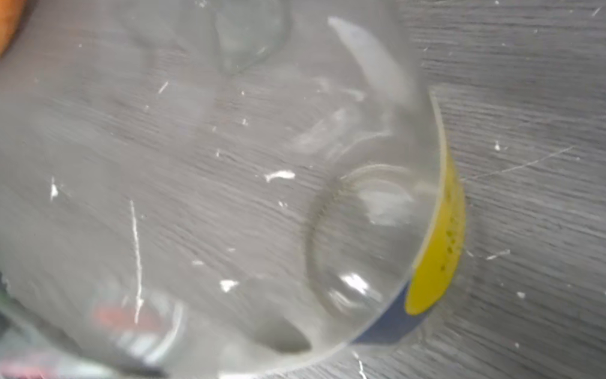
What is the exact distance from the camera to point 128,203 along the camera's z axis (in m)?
0.24

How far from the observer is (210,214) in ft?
0.69

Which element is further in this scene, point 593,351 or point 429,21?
point 429,21

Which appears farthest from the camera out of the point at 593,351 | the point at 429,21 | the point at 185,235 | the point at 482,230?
the point at 185,235

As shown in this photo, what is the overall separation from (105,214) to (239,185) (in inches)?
4.30

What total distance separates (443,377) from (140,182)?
19.0cm

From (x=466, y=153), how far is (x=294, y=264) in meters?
0.08

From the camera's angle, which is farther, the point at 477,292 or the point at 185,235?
the point at 185,235

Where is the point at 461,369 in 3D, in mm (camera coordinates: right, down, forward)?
(54, 59, 149)

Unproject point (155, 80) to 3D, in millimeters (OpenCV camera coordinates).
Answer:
(-100, -68, 260)

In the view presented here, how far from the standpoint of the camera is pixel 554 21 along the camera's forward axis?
165 millimetres

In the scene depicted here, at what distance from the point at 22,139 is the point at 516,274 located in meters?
0.39

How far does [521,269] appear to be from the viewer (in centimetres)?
14.9

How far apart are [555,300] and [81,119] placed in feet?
1.01

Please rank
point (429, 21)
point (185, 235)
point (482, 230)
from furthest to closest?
point (185, 235) > point (429, 21) > point (482, 230)

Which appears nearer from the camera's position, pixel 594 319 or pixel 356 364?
pixel 594 319

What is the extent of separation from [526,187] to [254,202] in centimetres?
11.3

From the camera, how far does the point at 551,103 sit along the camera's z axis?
0.16 metres

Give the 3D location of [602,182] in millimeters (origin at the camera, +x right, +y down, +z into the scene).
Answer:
(97, -2, 146)

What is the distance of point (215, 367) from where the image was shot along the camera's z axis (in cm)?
18.9

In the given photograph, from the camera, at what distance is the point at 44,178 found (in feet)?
0.99

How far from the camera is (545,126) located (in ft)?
0.52

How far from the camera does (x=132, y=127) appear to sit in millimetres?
260
